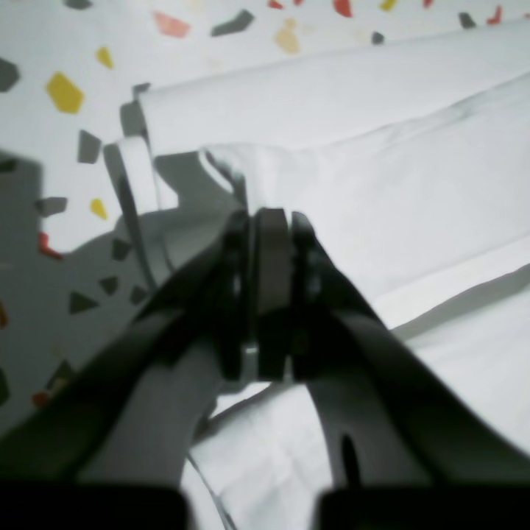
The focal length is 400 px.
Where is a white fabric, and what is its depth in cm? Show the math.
Location: (306, 101)
Endpoints: (420, 39), (434, 111)
Size in the image = sqrt((434 - 420)^2 + (111 - 39)^2) = 73 px
True size ≈ 3.1 cm
Depth = focal length * true size / size in the image = 400 * 3.1 / 73 = 17.0 cm
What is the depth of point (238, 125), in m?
0.153
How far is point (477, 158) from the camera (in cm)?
17.7
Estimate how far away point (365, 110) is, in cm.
16.4
